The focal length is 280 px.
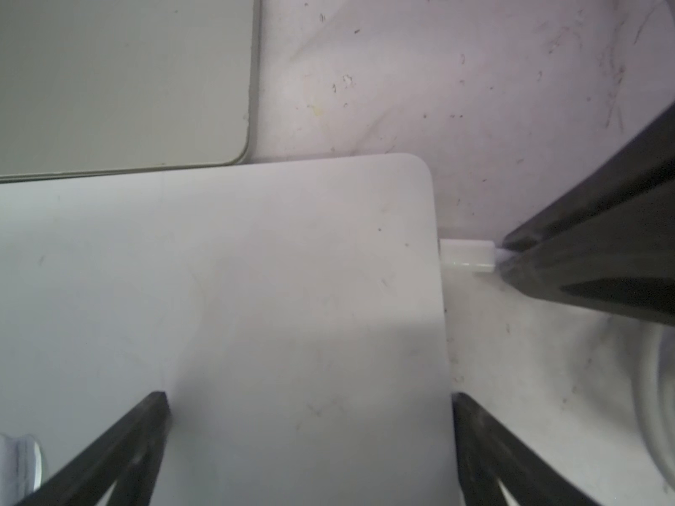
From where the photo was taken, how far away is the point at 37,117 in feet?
0.338

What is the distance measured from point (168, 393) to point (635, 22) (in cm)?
20.0

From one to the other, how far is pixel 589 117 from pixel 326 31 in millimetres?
101

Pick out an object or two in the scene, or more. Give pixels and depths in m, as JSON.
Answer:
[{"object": "white laptop", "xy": [218, 284], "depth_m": 0.094}, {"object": "laptop charger", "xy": [468, 256], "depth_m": 0.099}]

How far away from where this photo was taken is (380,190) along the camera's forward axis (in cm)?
9.9

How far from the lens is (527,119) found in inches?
4.26

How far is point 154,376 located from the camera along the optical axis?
0.090m

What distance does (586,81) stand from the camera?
0.108 meters

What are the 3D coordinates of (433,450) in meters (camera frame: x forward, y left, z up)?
(0.086, -0.027, -0.054)

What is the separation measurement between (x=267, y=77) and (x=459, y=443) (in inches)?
5.47

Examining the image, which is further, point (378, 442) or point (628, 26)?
point (628, 26)

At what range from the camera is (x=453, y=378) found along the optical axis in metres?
0.094

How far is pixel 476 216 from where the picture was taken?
0.340ft

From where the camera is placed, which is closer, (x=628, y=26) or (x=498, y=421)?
(x=498, y=421)

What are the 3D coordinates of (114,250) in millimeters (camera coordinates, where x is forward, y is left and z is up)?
(97, 82, 1)

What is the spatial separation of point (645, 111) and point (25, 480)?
0.239m

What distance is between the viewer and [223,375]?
8.9 cm
